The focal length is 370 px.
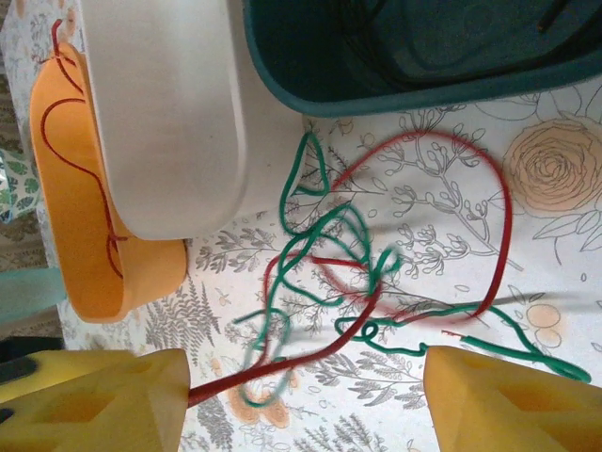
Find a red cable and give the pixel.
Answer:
[418, 134]

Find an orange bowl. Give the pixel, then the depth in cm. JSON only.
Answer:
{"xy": [66, 188], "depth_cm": 40.0}

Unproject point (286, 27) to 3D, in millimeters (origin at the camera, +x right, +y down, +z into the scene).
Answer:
(-8, -93, 171)

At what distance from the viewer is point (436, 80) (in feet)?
0.568

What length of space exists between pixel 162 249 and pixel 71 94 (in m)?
0.206

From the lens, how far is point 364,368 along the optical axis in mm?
229

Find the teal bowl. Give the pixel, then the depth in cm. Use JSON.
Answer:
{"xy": [423, 56], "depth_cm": 17.7}

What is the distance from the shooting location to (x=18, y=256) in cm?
68.5

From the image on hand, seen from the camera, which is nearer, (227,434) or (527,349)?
(527,349)

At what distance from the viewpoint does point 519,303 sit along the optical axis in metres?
0.167

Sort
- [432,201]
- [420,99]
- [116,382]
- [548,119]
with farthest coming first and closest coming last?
1. [432,201]
2. [548,119]
3. [420,99]
4. [116,382]

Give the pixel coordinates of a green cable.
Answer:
[324,221]

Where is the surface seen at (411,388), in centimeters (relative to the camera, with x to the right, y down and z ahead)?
(6.2, 9.3, 21.0)

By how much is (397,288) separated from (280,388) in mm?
139

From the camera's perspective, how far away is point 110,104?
0.280 metres

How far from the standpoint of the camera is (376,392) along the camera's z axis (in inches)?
8.89

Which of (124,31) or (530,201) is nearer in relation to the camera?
(530,201)

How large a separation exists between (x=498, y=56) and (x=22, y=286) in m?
0.650

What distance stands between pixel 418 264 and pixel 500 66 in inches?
3.95

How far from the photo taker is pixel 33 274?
560 millimetres

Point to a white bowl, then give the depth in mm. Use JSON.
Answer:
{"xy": [170, 113], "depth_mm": 313}

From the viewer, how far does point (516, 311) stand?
6.61 inches
